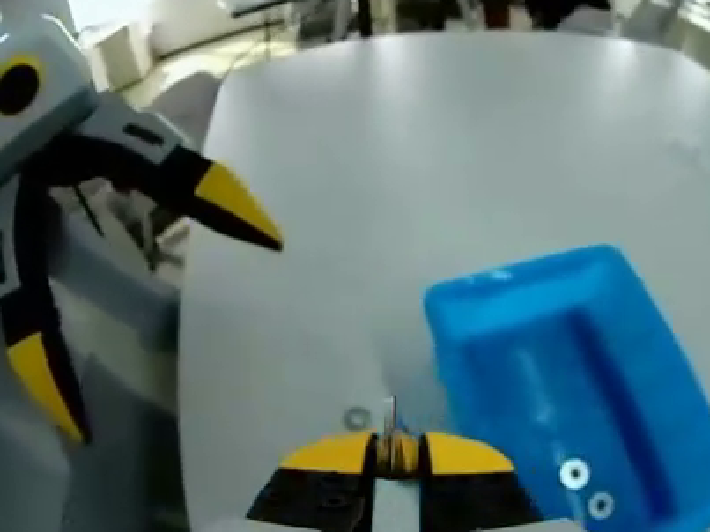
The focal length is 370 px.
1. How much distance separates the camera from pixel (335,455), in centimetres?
8.6 cm.
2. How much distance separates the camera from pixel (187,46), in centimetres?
303.3 cm.
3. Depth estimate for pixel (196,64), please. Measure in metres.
2.668 m.
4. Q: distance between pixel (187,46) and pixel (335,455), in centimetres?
407.5 cm.
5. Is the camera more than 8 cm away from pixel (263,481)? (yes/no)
Yes.
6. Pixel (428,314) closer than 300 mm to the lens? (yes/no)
Yes.
